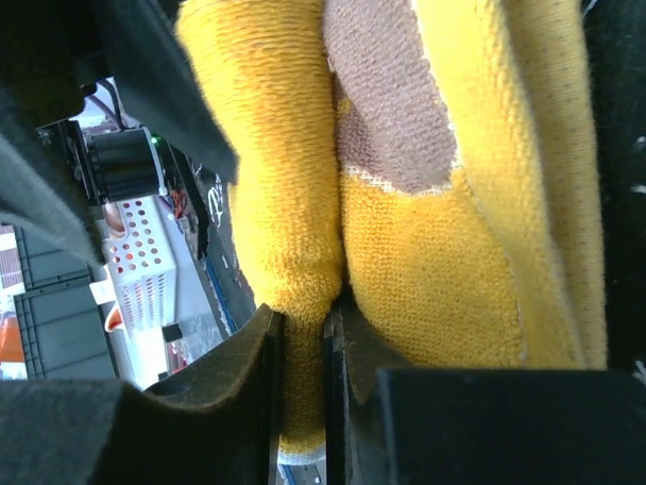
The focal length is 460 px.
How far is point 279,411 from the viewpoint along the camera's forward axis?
12.1 cm

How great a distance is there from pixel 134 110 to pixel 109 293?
0.57 metres

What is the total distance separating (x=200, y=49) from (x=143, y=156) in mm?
336

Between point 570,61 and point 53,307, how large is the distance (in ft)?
8.81

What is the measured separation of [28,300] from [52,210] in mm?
2657

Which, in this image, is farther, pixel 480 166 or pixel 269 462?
pixel 269 462

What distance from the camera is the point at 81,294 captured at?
2397mm

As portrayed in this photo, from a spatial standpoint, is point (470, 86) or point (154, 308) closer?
point (470, 86)

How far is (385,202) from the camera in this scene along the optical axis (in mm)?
103

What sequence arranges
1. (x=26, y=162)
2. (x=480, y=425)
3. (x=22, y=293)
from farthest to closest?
(x=22, y=293), (x=26, y=162), (x=480, y=425)

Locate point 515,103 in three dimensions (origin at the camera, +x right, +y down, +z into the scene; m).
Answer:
(0.029, -0.021, 0.070)

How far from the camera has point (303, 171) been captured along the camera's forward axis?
0.350 ft

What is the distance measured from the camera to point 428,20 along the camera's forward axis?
0.254ft

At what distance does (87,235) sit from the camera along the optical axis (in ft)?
0.33

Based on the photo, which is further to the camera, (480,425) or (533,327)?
(533,327)

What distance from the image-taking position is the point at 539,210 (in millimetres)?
72

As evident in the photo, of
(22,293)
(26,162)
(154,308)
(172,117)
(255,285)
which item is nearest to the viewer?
(26,162)

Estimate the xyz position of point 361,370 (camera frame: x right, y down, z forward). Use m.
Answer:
(0.007, 0.023, 0.082)

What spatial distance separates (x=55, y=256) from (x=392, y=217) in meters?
2.75

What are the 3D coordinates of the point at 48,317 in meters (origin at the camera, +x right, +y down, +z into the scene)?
(-1.368, 0.374, 2.308)

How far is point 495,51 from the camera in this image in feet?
0.23

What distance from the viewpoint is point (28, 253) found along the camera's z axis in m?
2.43

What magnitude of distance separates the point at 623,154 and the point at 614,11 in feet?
0.07
